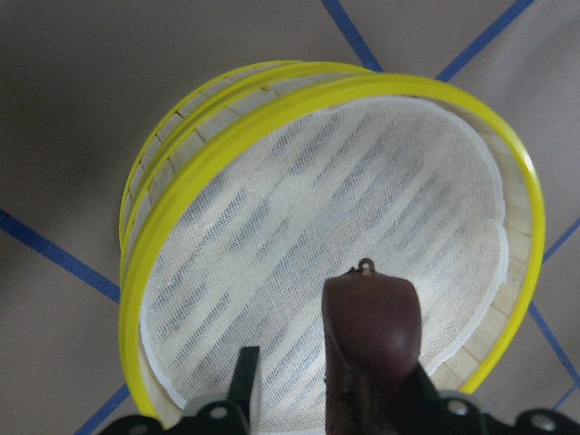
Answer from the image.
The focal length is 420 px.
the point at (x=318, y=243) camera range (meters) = 0.222
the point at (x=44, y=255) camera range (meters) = 0.261
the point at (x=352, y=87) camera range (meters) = 0.165
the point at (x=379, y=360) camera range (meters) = 0.133
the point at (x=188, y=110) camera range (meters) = 0.236
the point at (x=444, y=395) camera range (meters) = 0.118
